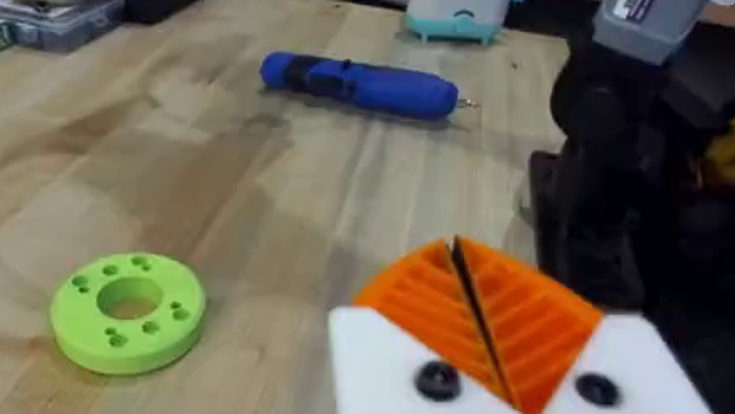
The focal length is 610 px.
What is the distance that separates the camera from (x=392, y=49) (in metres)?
0.809

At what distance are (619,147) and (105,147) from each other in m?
0.409

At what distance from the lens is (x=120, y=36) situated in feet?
2.383

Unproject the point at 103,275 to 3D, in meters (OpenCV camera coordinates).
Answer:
(-0.162, 0.042, 0.362)

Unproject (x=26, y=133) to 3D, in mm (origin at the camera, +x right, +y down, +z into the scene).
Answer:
(-302, -65, 518)

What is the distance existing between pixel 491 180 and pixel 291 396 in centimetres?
30.3

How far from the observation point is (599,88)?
422mm

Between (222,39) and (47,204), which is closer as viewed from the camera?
(47,204)

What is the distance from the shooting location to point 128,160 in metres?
0.506

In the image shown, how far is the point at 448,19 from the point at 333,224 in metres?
0.471

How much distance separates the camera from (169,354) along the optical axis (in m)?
0.331

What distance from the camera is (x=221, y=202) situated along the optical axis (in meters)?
0.475

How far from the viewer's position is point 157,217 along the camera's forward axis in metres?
0.447

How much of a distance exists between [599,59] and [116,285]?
1.124 feet

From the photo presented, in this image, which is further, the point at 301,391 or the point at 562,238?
the point at 562,238

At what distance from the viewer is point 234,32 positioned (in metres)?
0.787

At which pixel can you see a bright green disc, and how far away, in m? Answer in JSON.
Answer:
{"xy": [128, 312], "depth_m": 0.360}

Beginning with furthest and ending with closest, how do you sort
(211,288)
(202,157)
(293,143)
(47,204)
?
(293,143)
(202,157)
(47,204)
(211,288)
